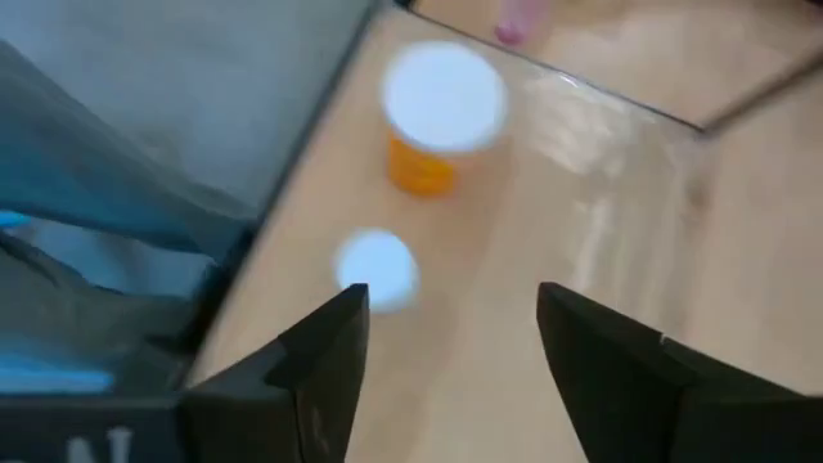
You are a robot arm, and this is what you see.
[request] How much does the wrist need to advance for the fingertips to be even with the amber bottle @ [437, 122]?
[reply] about 0.060 m
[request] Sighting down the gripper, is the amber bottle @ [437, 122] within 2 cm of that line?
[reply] no
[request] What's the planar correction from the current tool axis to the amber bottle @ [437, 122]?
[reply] 0.001 m left / 0.039 m up
